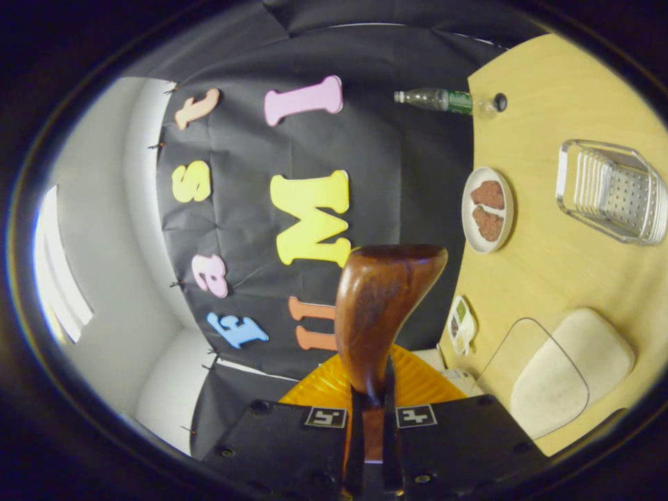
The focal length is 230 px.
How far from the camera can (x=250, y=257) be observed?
0.916m

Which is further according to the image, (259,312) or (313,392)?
(259,312)

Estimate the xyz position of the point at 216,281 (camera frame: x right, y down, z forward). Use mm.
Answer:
(-599, 169, 1009)

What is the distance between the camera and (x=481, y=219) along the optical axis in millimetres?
442

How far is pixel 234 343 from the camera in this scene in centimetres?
109.5

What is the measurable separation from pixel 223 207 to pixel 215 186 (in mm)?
114

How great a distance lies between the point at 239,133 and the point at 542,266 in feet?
3.306

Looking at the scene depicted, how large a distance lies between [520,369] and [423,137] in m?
0.718

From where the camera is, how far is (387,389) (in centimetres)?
8.2

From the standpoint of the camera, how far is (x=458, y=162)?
55.8cm

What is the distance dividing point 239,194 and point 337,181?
40.8 centimetres

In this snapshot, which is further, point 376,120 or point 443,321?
point 443,321

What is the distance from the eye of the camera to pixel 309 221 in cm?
77.4

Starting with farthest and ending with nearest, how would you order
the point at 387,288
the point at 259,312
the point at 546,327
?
1. the point at 259,312
2. the point at 546,327
3. the point at 387,288

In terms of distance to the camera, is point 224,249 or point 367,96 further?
point 224,249

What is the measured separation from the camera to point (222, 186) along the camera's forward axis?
2.680 feet

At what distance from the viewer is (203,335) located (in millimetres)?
1150

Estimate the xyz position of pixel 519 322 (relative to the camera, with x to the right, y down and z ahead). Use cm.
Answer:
(33.6, 15.3, 28.9)

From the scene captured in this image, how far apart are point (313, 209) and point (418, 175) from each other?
0.364 meters

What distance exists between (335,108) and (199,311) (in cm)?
131.9

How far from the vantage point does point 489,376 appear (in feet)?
1.142

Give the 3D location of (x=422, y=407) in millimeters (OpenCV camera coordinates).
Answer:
(30, 68, 60)

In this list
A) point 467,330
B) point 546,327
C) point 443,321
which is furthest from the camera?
point 443,321
